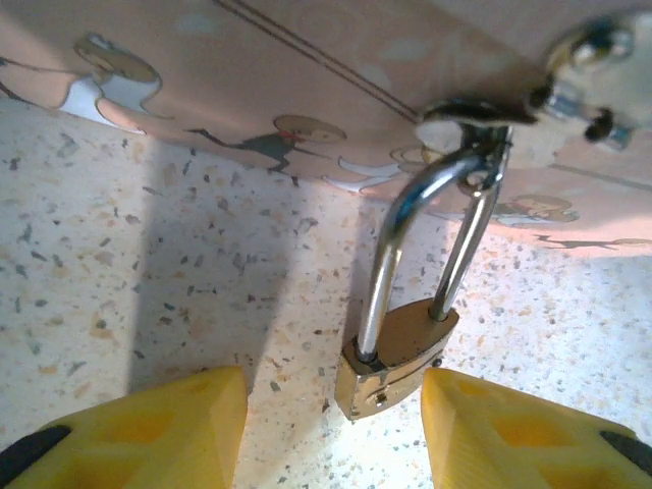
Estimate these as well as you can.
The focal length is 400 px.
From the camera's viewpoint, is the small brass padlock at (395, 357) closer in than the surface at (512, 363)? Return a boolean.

True

